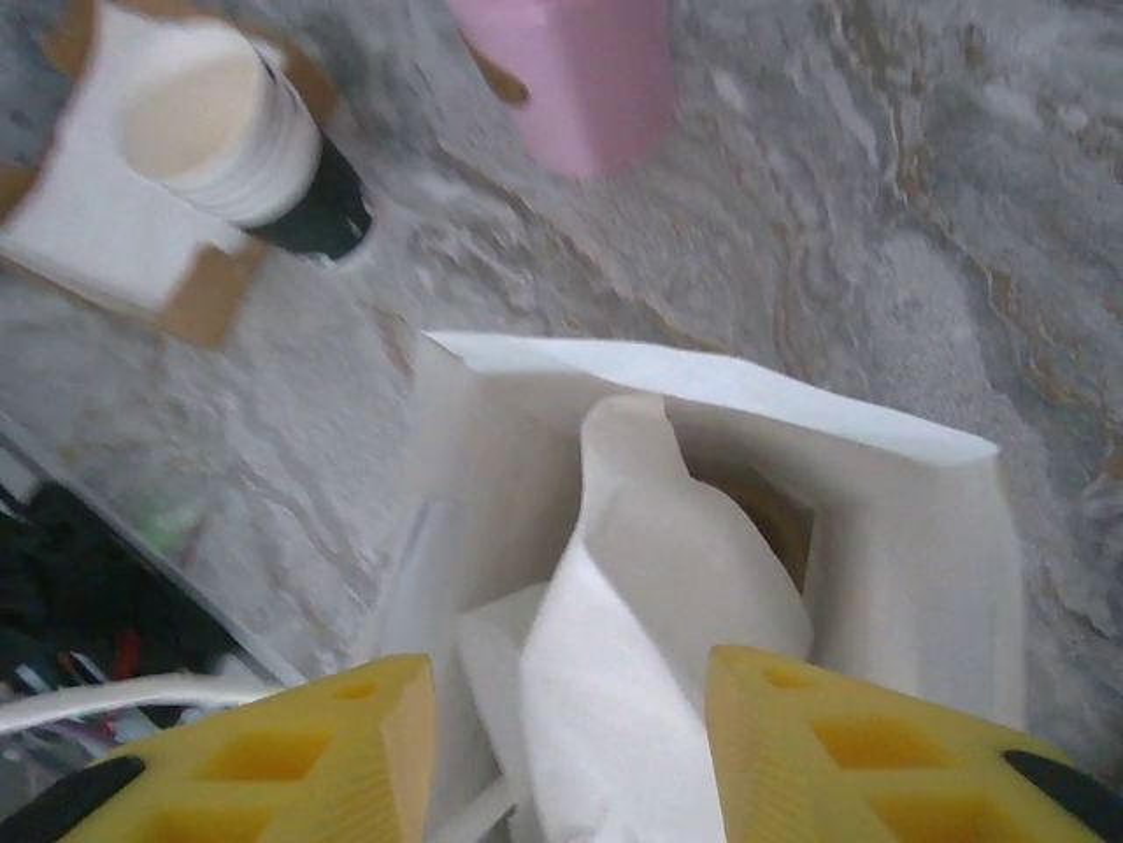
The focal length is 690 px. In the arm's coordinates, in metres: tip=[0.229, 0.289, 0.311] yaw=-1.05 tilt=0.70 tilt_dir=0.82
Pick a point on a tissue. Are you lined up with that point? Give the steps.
Tissue: pixel (650, 598)
Going straight down, the gripper lands at: (643, 638)
Gap right in the picture ≈ 0.001 m
Gap up in the picture ≈ 0.009 m
Picture right, in the arm's axes = (cos(yaw), sin(yaw)) = (cos(-1.05), sin(-1.05)) = (0.498, -0.867)
Picture up, in the arm's axes = (-sin(yaw), cos(yaw)) = (0.867, 0.498)
Move = gap right × picture right + gap up × picture up = 0.001 × (0.498, -0.867) + 0.009 × (0.867, 0.498) = (0.008, 0.004) m
Target = tip + move = (0.229, 0.289) + (0.008, 0.004) = (0.237, 0.293) m
Distance to move = √(0.008² + 0.004²) = 0.009 m
Lined up (within 0.02 m)? 0.009 < 0.02, so yes
